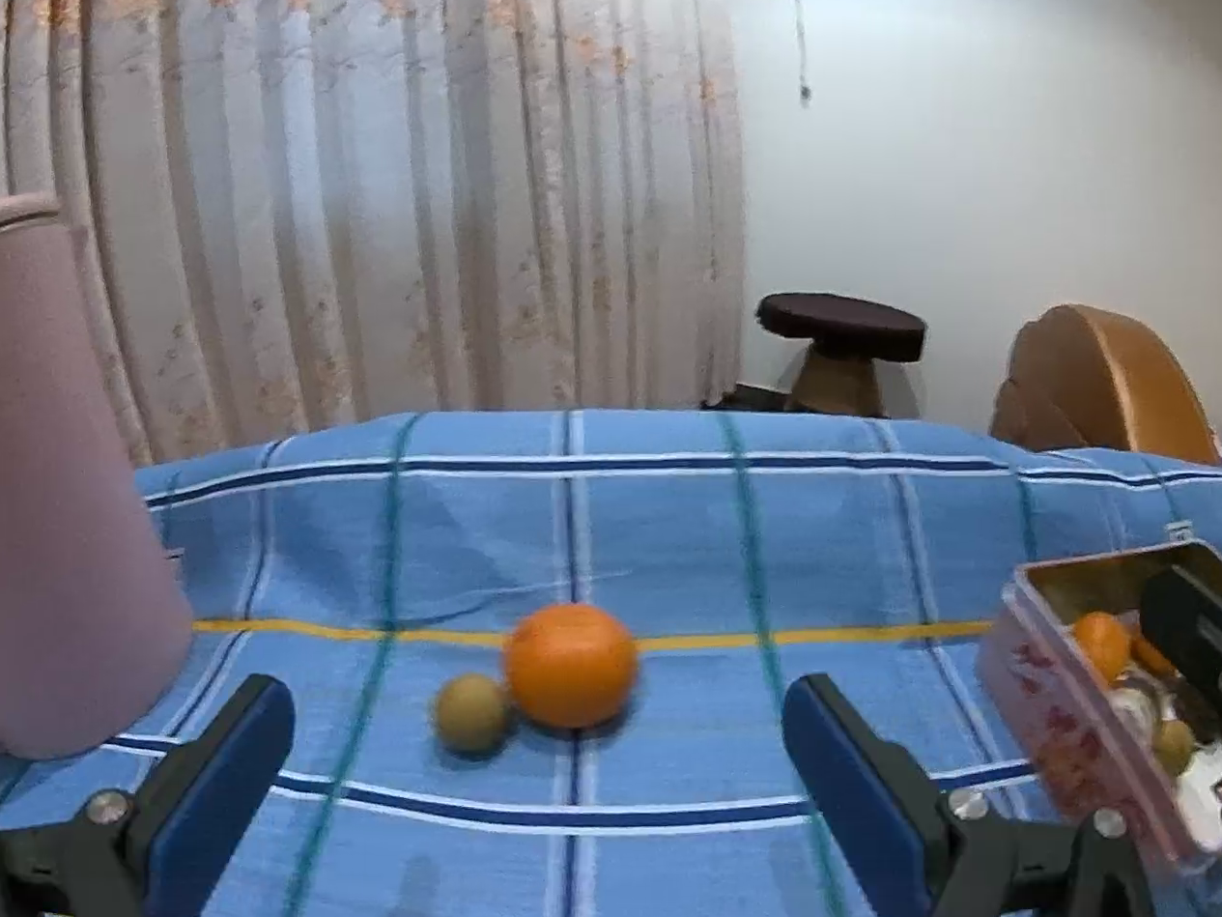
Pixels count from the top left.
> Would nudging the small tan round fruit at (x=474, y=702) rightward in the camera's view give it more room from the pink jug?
yes
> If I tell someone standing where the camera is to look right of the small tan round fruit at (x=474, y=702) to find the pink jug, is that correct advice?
no
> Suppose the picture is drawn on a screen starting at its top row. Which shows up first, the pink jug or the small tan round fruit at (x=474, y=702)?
the pink jug
